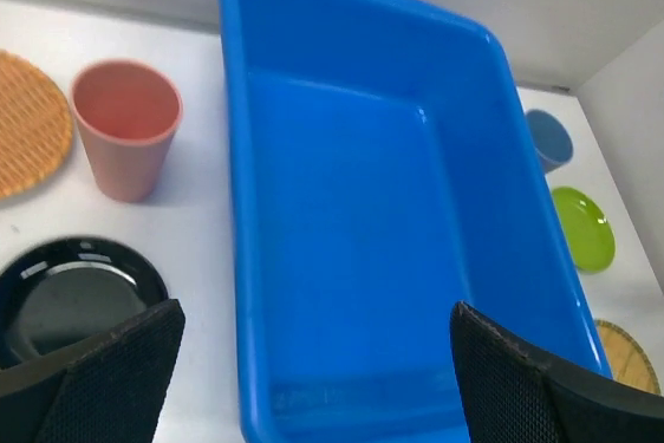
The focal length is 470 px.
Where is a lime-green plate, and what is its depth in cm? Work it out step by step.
Pixel: (587, 230)
Edge pixels: (574, 189), (600, 270)
Size in pixels = sqrt((600 - 574)**2 + (270 - 189)**2) = 85 px
True size ~ 14.2 cm
Depth = focal length * true size / size in pixels = 470 * 14.2 / 85 = 78.5 cm
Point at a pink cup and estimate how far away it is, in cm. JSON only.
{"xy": [125, 103], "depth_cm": 43.3}
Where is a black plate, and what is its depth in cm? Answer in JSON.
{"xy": [73, 287], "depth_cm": 42.3}
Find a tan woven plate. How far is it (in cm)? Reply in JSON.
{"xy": [13, 122], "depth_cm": 45.0}
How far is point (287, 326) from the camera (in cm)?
49.7
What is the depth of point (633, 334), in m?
0.722
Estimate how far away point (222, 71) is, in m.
0.592
